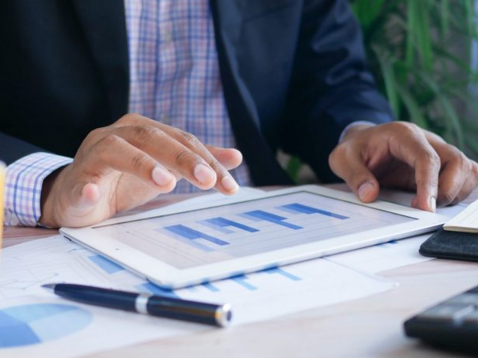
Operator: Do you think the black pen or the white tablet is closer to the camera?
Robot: black pen
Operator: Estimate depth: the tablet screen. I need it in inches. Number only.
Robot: 34.3
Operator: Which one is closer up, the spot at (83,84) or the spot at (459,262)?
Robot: spot at (459,262)
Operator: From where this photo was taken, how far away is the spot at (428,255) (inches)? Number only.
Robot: 31.3
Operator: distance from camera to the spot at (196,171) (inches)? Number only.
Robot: 33.2
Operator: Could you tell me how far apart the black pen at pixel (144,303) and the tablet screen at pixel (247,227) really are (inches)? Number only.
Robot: 7.6
